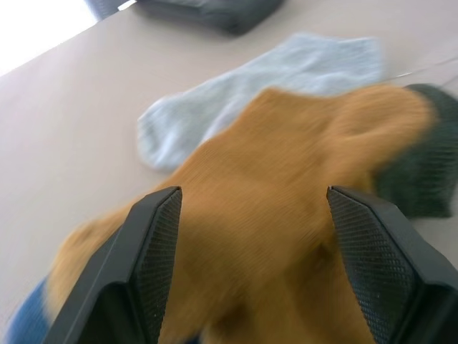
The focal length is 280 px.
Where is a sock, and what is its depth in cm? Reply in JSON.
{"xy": [310, 64], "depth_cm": 20.3}
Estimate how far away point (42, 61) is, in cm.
39.6
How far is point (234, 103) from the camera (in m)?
0.200
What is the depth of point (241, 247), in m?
0.096
